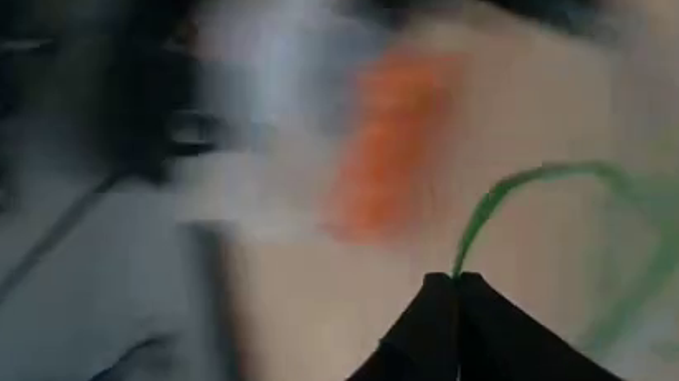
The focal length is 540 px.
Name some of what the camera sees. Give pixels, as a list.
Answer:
- green band [463,253]

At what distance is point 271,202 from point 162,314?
1.797 meters

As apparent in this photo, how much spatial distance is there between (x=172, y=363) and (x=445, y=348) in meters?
2.053

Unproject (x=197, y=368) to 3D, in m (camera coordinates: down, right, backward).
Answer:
(0.592, -0.462, -1.831)

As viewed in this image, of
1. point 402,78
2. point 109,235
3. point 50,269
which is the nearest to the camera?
point 402,78

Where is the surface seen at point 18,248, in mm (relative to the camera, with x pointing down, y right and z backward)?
(301, -1627, -2973)

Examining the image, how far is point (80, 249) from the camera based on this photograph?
263.8 cm

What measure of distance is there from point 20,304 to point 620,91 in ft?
10.897

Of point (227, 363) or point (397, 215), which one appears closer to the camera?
point (397, 215)

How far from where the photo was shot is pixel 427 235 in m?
0.343

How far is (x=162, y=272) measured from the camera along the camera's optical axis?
2.063 meters

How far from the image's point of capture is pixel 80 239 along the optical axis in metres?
2.655

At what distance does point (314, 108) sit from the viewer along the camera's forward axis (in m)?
0.371

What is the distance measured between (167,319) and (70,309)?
0.892 meters

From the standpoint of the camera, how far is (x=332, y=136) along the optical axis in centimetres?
36.6

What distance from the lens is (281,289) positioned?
445 millimetres

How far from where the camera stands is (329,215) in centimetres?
36.6

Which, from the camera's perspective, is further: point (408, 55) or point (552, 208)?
point (408, 55)
